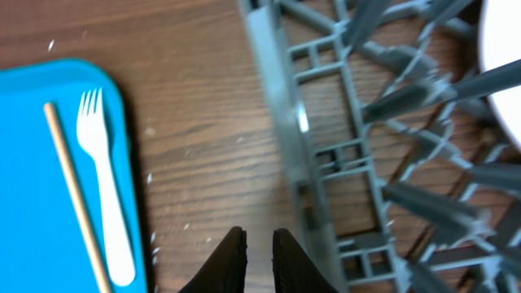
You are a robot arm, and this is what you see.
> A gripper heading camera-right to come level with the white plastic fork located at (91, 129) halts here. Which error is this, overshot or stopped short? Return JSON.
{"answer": "overshot"}
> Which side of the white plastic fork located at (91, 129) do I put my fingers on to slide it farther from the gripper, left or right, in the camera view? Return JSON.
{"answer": "right"}
